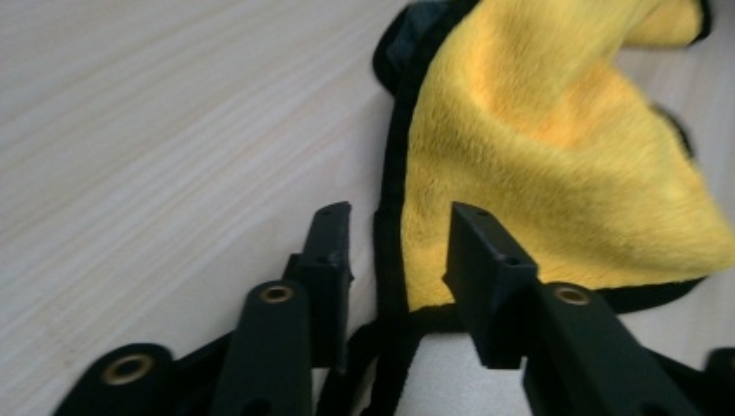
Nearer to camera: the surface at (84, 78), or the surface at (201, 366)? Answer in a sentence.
It looks like the surface at (201, 366) is nearer.
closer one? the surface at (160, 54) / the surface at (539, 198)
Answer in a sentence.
I'd say the surface at (539, 198).
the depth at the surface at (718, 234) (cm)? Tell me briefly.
Somewhere near 14.5 cm.
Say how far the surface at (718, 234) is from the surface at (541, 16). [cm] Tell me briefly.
Roughly 11.1 cm.
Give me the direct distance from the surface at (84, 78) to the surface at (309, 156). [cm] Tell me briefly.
Somewhere around 11.2 cm.
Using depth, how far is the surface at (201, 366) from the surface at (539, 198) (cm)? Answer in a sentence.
My estimate is 12.3 cm.
